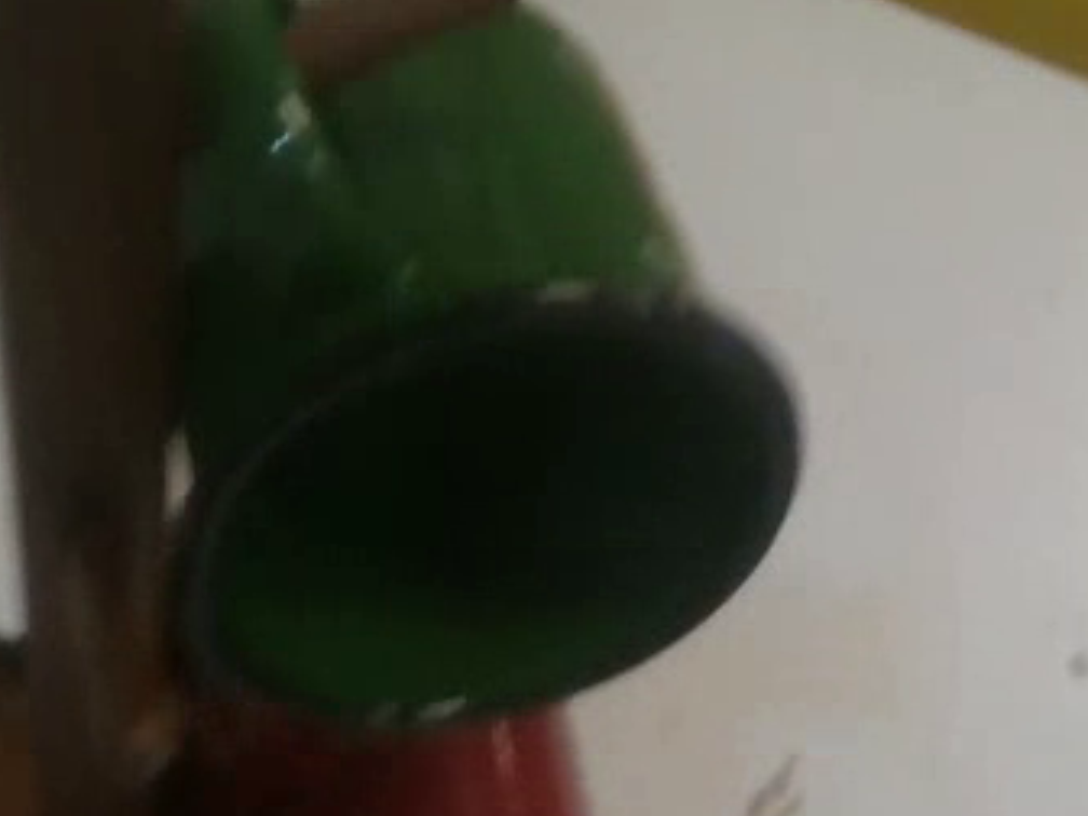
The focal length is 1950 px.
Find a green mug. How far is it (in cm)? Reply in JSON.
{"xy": [493, 461], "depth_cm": 32.2}
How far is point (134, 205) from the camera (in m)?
0.233
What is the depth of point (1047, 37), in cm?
99.0
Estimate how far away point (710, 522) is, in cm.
29.2
